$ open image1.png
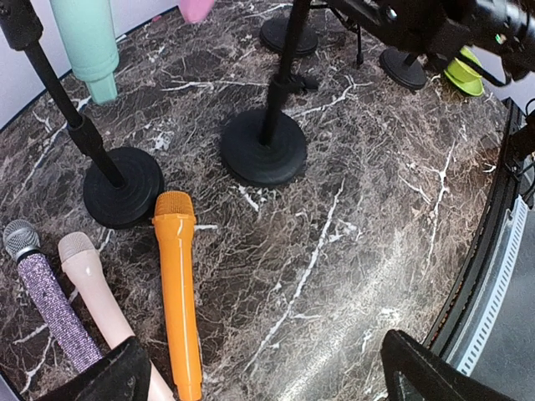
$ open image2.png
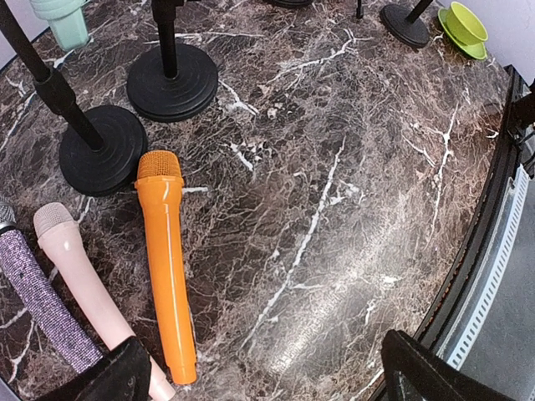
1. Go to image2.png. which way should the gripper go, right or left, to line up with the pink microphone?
left
